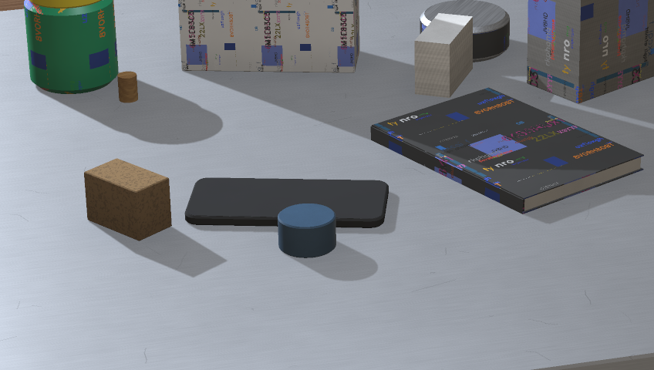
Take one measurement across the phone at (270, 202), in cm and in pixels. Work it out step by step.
Physical size ≈ 16.0 cm
Edges: (189, 201), (386, 204)
Size in pixels = √((386 − 189)² + (204 − 201)²) = 197 px
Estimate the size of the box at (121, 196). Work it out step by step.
Physical size ≈ 7.4 cm
Edges: (85, 183), (170, 215)
Size in pixels = √((170 − 85)² + (215 − 183)²) = 91 px
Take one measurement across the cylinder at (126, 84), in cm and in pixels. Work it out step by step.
Physical size ≈ 2.7 cm
Edges: (126, 72), (128, 102)
Size in pixels = √((128 − 126)² + (102 − 72)²) = 30 px
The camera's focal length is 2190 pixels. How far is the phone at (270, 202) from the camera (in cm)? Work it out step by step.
Distance from the camera = focal length × physical size ÷ size in pixels = 2190 × 16.0 ÷ 197 = 177.9 cm
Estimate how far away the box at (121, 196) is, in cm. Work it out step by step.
Distance from the camera = focal length × physical size ÷ size in pixels = 2190 × 7.4 ÷ 91 = 178.1 cm
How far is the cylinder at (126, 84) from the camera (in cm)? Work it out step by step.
Distance from the camera = focal length × physical size ÷ size in pixels = 2190 × 2.7 ÷ 30 = 197.1 cm
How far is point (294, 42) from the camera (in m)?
2.04
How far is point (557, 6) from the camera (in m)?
1.95
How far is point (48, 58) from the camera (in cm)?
199.8
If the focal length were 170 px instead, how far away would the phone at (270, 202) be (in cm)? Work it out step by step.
Distance from the camera = focal length × physical size ÷ size in pixels = 170 × 16.0 ÷ 197 = 13.8 cm
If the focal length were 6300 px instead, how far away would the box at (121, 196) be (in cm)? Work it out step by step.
Distance from the camera = focal length × physical size ÷ size in pixels = 6300 × 7.4 ÷ 91 = 512.3 cm
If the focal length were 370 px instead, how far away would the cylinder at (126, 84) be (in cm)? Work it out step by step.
Distance from the camera = focal length × physical size ÷ size in pixels = 370 × 2.7 ÷ 30 = 33.3 cm
